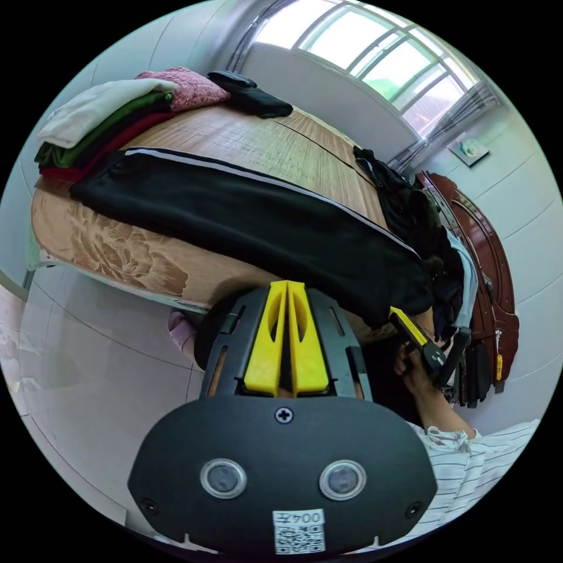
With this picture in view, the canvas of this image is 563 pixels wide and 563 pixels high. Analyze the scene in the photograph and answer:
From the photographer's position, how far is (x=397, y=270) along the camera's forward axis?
24.44 inches

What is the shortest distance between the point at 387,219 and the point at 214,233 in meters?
1.038

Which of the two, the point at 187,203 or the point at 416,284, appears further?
the point at 416,284

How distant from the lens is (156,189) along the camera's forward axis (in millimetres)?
286

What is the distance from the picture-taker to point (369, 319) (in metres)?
0.445

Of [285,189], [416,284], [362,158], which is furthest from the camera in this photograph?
[362,158]

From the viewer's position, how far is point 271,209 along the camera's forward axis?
15.81 inches

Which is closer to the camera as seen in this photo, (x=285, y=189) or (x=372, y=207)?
(x=285, y=189)

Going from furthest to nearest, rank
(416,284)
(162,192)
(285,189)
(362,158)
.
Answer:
(362,158) > (416,284) > (285,189) > (162,192)

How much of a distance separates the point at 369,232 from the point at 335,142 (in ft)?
4.015

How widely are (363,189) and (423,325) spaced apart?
2.923 feet

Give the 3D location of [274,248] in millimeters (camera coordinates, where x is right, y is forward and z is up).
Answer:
(-24, 369, 89)

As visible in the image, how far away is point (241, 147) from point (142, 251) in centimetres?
54.1

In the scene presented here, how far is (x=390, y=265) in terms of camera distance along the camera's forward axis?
604 millimetres

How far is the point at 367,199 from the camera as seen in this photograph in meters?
0.850

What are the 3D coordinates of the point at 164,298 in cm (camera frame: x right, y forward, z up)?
(-36.1, 42.0, -3.2)

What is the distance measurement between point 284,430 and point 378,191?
147.2cm

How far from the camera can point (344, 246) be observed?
1.616 feet

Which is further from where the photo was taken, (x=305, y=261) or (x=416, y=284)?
(x=416, y=284)

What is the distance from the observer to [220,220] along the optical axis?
331 mm

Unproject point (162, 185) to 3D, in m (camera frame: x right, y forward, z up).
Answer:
(-0.303, 0.296, 0.256)

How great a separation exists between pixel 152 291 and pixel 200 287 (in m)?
0.163

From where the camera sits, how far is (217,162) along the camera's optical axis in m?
0.361
